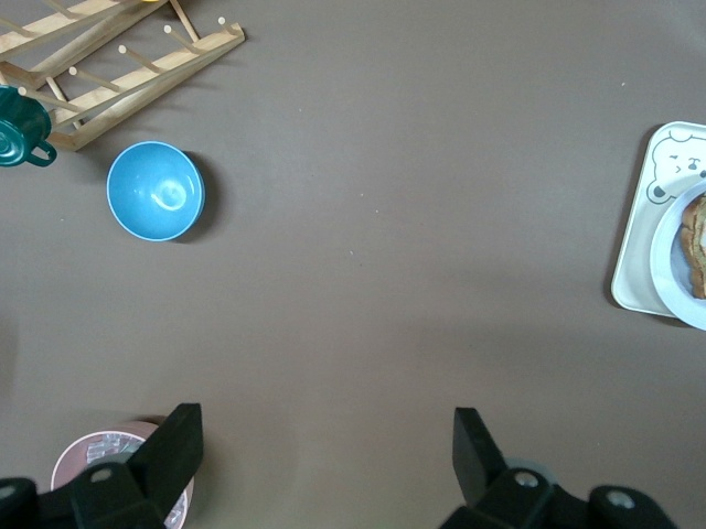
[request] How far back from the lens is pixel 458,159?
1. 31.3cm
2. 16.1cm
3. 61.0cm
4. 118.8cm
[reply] 3
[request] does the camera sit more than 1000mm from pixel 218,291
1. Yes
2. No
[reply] 2
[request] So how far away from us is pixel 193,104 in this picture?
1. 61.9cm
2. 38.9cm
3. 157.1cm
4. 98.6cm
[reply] 1
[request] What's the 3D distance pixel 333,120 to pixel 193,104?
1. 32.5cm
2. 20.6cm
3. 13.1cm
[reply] 2
